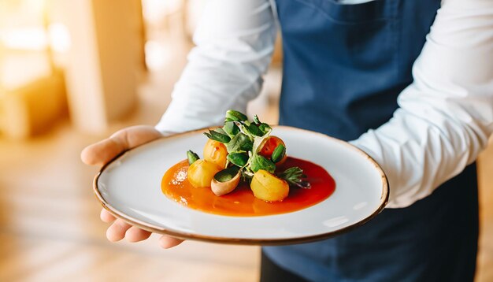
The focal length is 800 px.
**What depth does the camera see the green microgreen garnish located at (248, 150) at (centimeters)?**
79.7 centimeters.

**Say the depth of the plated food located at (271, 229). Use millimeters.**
720 millimeters.

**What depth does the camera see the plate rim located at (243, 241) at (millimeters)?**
690 millimeters.

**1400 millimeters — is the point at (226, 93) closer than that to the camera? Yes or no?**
Yes.

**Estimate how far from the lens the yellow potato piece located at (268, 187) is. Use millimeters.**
759 millimeters.

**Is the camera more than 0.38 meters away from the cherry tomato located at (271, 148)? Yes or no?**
Yes.

